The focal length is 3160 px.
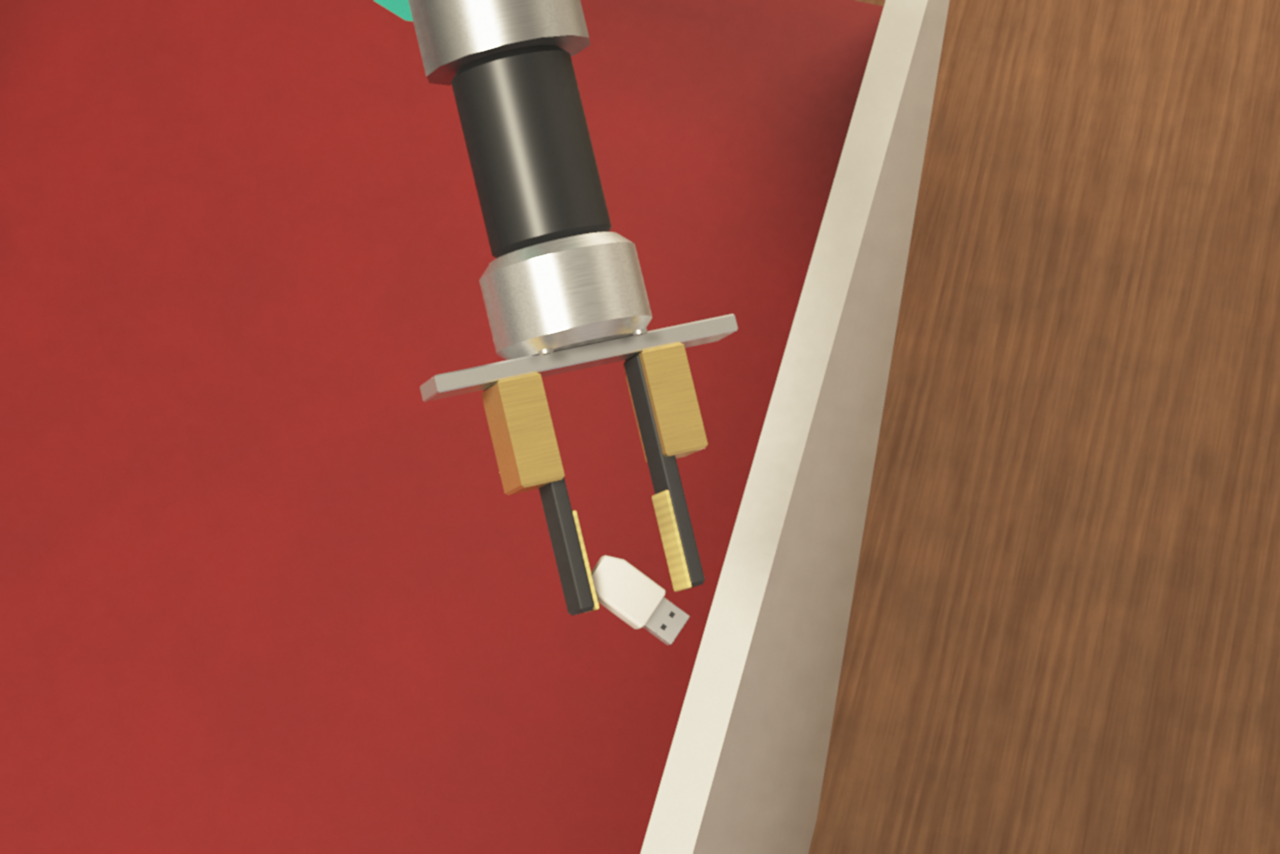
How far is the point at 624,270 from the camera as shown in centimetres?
107.5

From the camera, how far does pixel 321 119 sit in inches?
66.46

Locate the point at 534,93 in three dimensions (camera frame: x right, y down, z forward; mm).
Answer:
(-36, -114, 1076)

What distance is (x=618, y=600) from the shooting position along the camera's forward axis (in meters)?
1.078

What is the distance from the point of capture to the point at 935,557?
2.627 meters

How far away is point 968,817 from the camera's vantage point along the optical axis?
8.125 ft

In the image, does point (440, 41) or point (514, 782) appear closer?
point (440, 41)

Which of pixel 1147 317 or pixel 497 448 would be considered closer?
pixel 497 448

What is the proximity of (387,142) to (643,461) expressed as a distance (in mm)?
249

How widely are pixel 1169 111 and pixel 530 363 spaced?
1967mm

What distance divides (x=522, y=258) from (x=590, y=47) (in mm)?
677

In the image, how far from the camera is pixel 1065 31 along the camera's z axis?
3005mm

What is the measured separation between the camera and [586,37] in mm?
1090

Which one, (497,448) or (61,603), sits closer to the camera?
(497,448)

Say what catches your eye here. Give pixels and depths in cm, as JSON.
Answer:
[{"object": "plug", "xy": [636, 599], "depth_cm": 107.9}]

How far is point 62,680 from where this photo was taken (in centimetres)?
146.8

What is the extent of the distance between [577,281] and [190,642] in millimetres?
484

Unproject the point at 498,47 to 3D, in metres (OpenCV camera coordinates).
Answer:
(-0.048, -0.129, 1.071)
